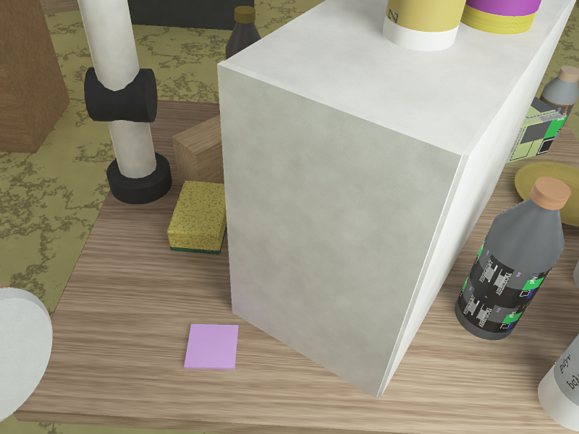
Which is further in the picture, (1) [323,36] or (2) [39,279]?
(2) [39,279]

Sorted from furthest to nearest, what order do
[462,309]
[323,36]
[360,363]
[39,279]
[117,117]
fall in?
[39,279] → [117,117] → [462,309] → [360,363] → [323,36]

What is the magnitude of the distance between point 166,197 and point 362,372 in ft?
1.210

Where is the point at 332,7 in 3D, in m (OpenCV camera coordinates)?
(0.038, -0.183, 0.438)

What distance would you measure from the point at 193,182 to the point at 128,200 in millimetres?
93

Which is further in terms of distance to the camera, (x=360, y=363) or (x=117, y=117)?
(x=117, y=117)

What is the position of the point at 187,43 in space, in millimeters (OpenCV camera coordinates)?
(-492, -836, 2404)

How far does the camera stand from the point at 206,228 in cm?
60.6

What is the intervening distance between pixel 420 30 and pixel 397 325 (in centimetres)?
23.2

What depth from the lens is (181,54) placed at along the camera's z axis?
231.7cm

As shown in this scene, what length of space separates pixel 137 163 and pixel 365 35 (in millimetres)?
371

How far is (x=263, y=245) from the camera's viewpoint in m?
0.453

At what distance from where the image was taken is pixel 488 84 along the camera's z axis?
351 mm

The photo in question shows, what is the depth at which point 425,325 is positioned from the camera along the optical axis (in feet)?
1.845

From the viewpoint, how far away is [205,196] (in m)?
0.648

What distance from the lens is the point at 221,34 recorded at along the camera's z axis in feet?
8.166

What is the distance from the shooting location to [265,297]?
503 millimetres

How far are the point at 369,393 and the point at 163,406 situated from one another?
202mm

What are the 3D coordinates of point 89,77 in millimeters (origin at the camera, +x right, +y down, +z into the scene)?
(-231, -161, 578)

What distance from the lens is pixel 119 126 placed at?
613 mm

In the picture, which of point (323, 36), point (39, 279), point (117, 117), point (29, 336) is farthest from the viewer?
point (39, 279)

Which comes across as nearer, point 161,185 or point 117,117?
point 117,117

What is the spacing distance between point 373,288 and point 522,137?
489 mm
